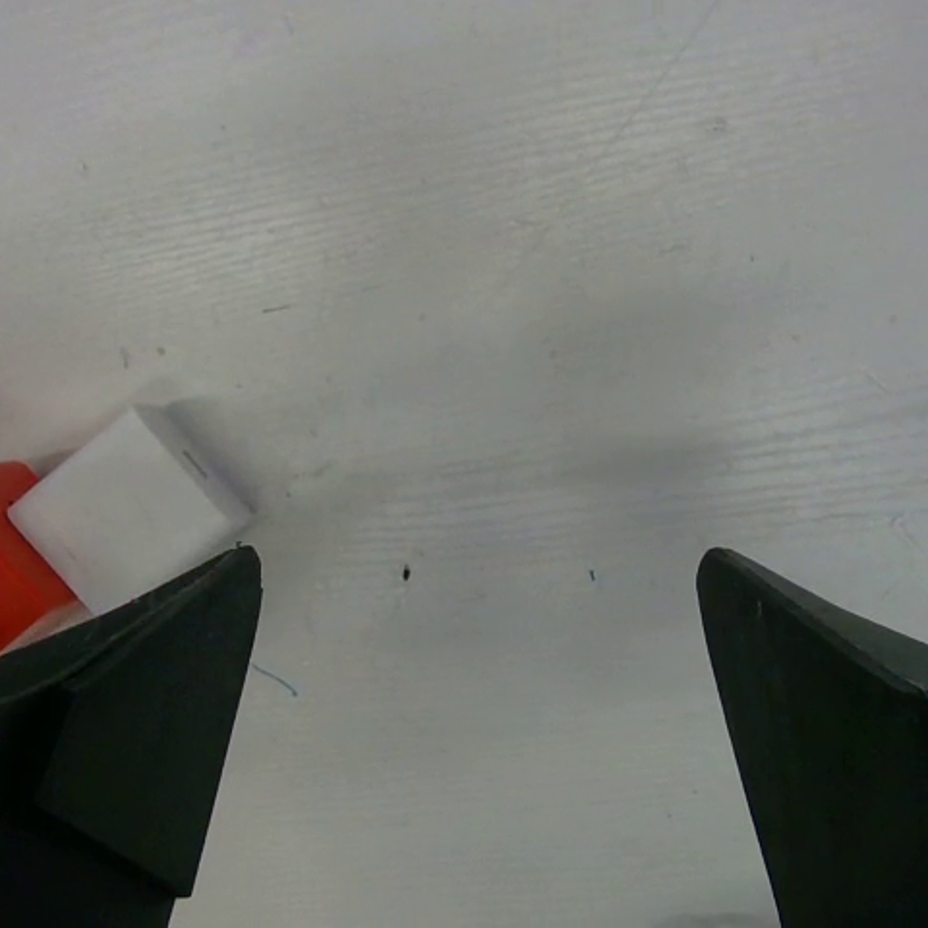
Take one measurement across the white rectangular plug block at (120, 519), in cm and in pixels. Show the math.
Real size ~ 6.0 cm
Edges: (56, 571), (201, 455)
Size in pixels = sqrt((201 - 56)**2 + (571 - 455)**2) = 186 px
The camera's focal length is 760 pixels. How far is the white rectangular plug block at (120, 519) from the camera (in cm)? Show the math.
Distance = focal length * real size / size in pixels = 760 * 6.0 / 186 = 24.5 cm
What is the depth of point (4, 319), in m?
0.280
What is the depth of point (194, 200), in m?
0.254
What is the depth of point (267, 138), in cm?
24.4
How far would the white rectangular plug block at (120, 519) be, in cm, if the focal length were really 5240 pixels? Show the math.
Distance = focal length * real size / size in pixels = 5240 * 6.0 / 186 = 169.0 cm
